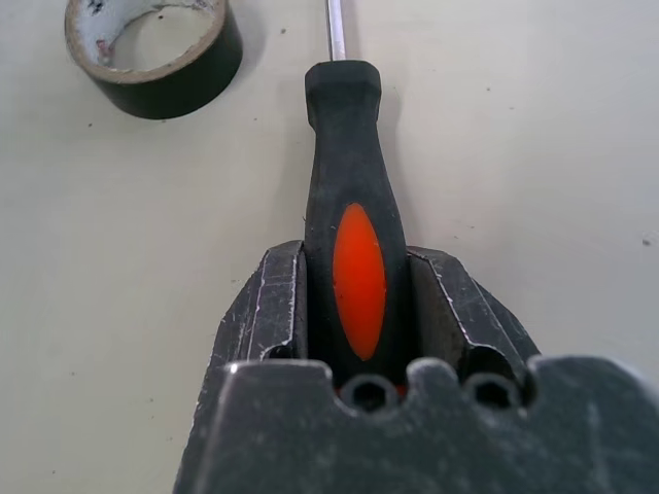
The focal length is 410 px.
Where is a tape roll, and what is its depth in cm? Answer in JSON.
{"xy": [168, 92], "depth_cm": 11.6}
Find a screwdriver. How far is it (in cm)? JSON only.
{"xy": [360, 326], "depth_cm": 8.0}
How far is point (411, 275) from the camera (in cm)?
8.6
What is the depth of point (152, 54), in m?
0.132
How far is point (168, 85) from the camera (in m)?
0.114
